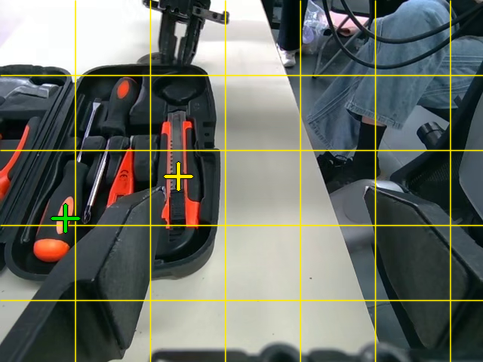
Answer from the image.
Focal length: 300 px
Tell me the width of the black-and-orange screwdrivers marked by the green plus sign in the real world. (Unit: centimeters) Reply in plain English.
Edge to edge, the black-and-orange screwdrivers marked by the green plus sign spans 2.4 cm.
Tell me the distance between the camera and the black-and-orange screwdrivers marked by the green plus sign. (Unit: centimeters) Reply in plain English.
Seen from the camera, the black-and-orange screwdrivers marked by the green plus sign lies at a depth of 21.1 cm.
